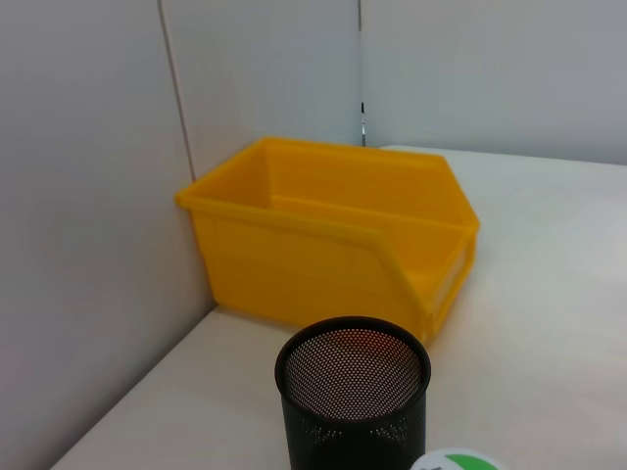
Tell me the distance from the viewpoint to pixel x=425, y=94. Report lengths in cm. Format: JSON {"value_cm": 82.3}
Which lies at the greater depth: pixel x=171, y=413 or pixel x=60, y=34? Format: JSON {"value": "pixel x=171, y=413"}
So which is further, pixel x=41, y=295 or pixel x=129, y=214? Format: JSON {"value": "pixel x=129, y=214"}
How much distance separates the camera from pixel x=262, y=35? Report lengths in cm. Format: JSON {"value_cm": 58.1}
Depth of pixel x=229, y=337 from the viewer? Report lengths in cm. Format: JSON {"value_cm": 51.5}
